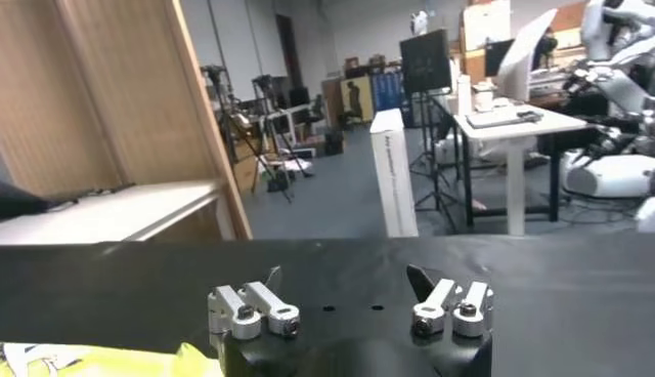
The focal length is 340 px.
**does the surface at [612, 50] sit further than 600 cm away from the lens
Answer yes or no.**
No.

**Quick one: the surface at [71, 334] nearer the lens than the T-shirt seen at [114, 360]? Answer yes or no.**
No.

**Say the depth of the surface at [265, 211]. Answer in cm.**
348.3

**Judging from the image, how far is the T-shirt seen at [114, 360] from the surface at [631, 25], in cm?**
316.0

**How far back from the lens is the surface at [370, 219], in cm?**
279.6

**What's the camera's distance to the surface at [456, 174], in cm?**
302.8

